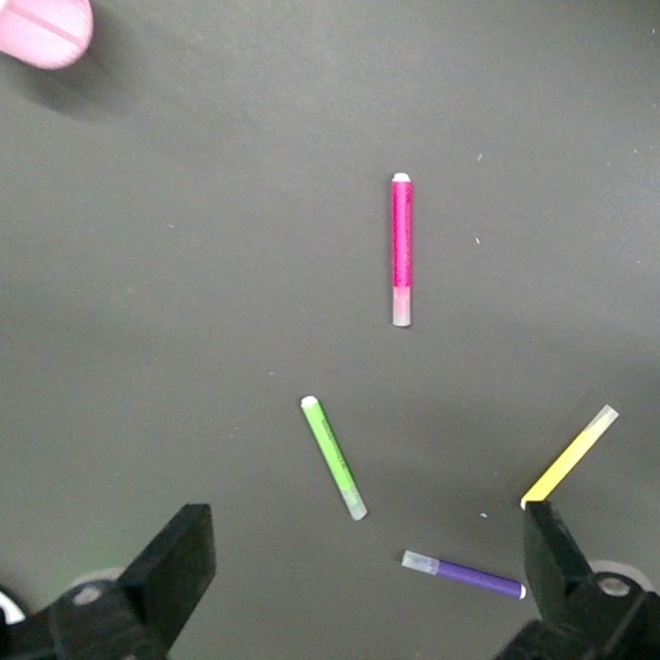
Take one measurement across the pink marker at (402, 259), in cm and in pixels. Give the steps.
Actual size ~ 13.4 cm
Edge pixels: (402, 173), (402, 326)
Apparent size = 326 - 173 = 153 px
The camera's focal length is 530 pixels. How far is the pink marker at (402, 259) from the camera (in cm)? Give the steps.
Depth = focal length * actual size / apparent size = 530 * 13.4 / 153 = 46.4 cm
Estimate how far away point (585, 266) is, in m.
0.484
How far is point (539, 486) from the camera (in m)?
0.522
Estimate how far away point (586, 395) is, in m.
0.511
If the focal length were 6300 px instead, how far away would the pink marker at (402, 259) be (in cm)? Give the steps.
Depth = focal length * actual size / apparent size = 6300 * 13.4 / 153 = 551.8 cm
